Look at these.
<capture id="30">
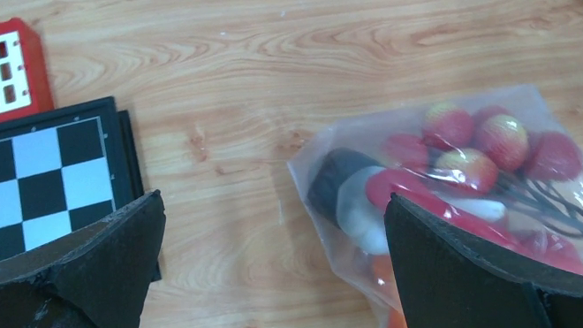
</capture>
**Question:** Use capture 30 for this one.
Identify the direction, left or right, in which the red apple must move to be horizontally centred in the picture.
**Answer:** Left

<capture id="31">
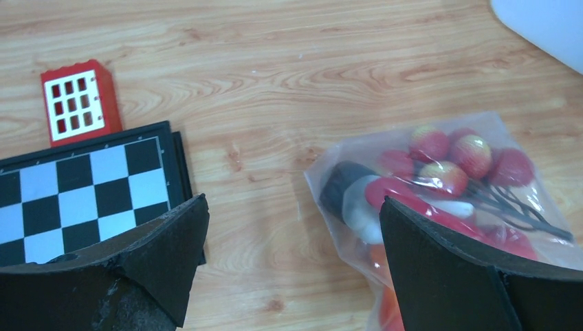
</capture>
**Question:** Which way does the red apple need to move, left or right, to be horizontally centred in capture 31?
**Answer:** Left

